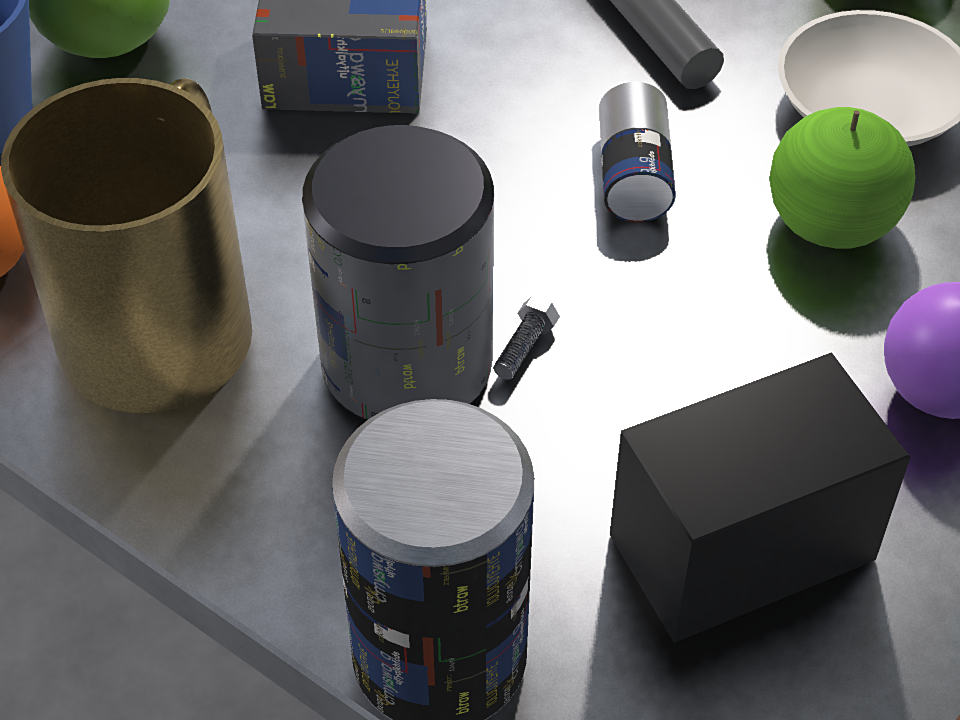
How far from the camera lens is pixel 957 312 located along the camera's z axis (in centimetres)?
68.1

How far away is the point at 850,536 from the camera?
2.119ft

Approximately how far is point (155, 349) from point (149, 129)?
9.3 cm

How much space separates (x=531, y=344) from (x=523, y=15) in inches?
9.05

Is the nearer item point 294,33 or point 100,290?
point 100,290

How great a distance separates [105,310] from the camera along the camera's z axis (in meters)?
0.667

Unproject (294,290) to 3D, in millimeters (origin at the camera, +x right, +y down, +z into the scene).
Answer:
(-83, -31, 763)

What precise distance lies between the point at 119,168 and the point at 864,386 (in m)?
0.331

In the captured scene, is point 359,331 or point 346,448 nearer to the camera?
point 346,448

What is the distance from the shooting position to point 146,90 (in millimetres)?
686

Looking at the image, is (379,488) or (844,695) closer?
(379,488)

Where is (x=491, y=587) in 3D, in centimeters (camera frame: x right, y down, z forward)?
(0.4, 7.4, 55.4)

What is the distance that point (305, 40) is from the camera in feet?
2.630

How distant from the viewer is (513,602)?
0.576 m

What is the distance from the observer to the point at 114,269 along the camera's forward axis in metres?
0.649

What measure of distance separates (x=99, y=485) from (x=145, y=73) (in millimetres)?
253

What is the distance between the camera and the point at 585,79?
2.795 ft
